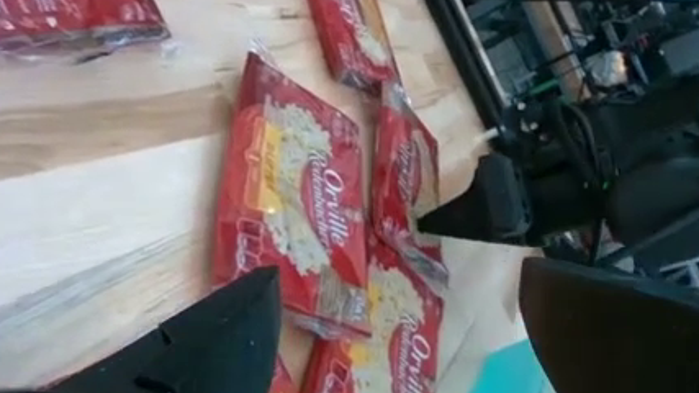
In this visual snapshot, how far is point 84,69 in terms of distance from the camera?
0.794ft

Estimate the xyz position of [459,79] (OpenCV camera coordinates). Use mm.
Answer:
(149, -159, 718)

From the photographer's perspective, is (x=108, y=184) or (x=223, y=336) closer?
(x=223, y=336)

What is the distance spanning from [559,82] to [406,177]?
1.65 metres

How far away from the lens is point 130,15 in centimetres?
24.7

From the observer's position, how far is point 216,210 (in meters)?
0.28

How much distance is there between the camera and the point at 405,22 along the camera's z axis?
62.4 cm

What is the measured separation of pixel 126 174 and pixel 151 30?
0.251 feet

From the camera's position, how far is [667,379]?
0.06 meters

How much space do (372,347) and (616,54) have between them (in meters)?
1.91

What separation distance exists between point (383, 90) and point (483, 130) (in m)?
0.30

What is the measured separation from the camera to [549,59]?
188.3 centimetres

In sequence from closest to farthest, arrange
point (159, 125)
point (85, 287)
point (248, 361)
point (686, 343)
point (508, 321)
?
point (686, 343)
point (248, 361)
point (85, 287)
point (159, 125)
point (508, 321)

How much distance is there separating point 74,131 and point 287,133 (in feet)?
0.41

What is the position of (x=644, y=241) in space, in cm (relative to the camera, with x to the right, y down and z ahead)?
(18.0, 2.7, 32.3)

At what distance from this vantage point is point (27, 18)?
204 mm

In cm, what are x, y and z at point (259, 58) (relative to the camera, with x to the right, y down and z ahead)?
(-5.6, -8.7, 33.1)

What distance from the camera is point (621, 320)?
0.238 feet

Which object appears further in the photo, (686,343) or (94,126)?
(94,126)

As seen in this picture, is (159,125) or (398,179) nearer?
(159,125)

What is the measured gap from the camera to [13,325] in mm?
182

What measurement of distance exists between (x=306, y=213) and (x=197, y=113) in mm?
83

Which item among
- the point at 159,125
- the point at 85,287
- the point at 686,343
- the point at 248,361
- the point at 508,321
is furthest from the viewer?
the point at 508,321
